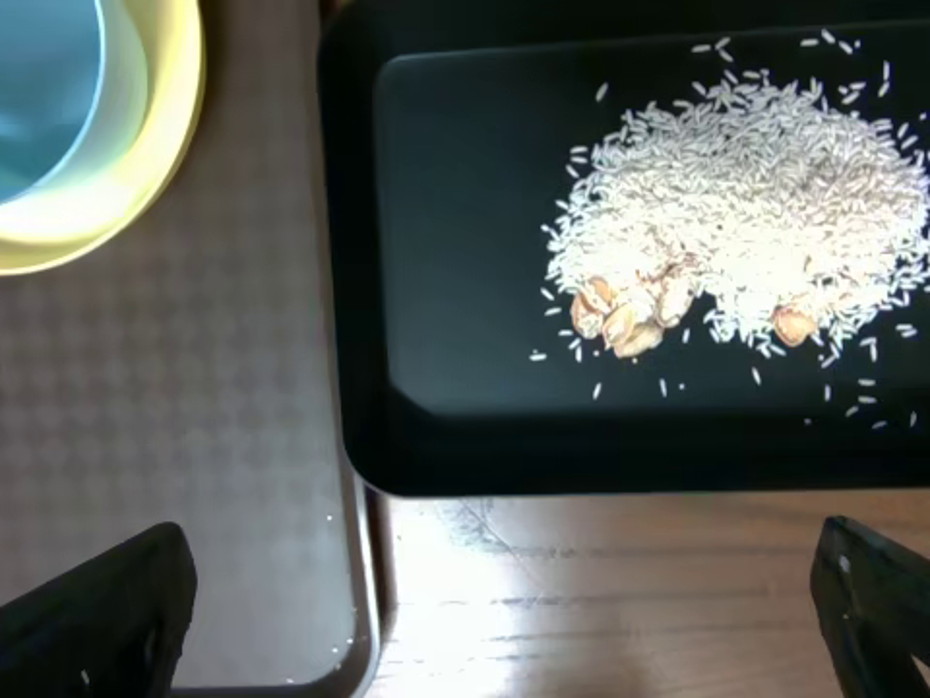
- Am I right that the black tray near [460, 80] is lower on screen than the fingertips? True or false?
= False
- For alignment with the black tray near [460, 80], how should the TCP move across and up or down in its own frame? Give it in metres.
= left by 0.014 and up by 0.063
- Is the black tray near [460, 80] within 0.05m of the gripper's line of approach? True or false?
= False
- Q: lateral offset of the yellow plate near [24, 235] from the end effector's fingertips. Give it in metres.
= left by 0.208
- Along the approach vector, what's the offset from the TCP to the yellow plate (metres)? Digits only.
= 0.199
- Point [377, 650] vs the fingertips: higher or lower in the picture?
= Lower
